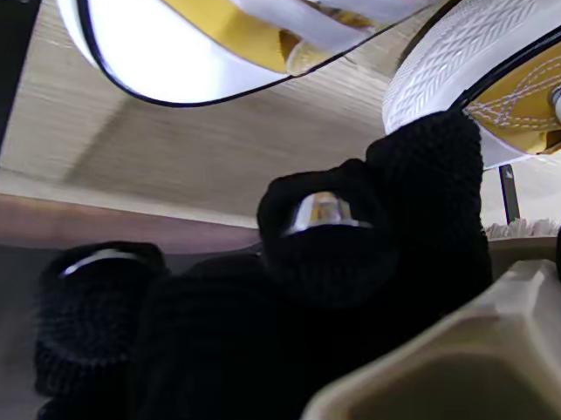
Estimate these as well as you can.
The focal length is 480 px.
Which one's nearer, the spot at pixel (83,36) or the spot at pixel (331,108)?
Answer:
The spot at pixel (83,36).
how far is the spot at pixel (83,36) from the spot at pixel (110,86) in real life
I need it in centimeters.
Answer:
10.7 centimeters.
Which is more close to camera, the spot at pixel (551,31) or the spot at pixel (17,332)?
Answer:
The spot at pixel (551,31).
Find the distance between the spot at pixel (297,40) and the camera. I need it in centimeters.
Answer:
10.5 centimeters.
